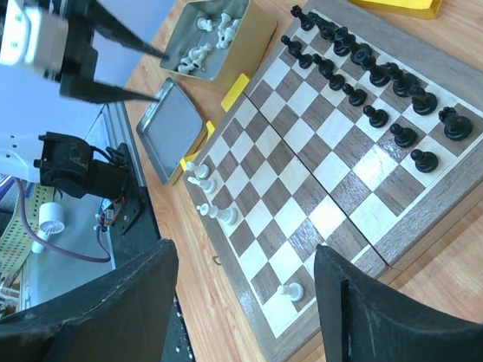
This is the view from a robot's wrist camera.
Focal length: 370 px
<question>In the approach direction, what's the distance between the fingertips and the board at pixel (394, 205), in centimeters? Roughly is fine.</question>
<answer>10cm.</answer>
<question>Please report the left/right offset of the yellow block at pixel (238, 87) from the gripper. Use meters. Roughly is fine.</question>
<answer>0.02m to the left.</answer>
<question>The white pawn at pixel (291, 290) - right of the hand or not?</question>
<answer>Yes.</answer>
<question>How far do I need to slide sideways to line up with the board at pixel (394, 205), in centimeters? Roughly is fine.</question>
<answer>11cm to the right.</answer>
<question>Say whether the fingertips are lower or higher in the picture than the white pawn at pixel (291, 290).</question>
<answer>Higher.</answer>
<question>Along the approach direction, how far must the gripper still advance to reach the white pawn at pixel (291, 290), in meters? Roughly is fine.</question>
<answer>0.07m.</answer>
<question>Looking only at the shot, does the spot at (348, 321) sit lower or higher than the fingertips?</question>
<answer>Lower.</answer>
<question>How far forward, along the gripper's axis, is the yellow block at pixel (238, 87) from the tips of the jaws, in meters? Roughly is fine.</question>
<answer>0.34m.</answer>
